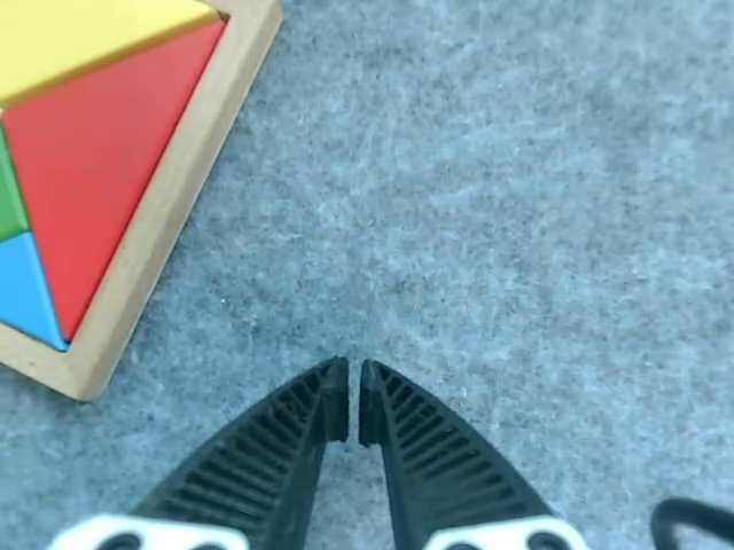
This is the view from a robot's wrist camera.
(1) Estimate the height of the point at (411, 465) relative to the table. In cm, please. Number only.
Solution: 4.5
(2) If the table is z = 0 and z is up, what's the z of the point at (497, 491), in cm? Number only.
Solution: 5.0
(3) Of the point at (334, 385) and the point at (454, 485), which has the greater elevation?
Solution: point at (454, 485)
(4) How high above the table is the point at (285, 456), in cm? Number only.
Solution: 4.2
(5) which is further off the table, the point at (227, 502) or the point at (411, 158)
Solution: point at (227, 502)
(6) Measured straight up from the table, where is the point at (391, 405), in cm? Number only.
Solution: 2.9
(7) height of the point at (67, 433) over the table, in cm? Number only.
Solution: 0.0
